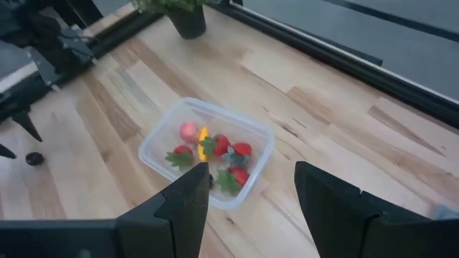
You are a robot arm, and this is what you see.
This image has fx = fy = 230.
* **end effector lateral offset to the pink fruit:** Left by 76 mm
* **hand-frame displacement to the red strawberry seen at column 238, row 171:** Left by 0 mm, down by 105 mm, forward by 176 mm
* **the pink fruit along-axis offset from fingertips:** 248 mm
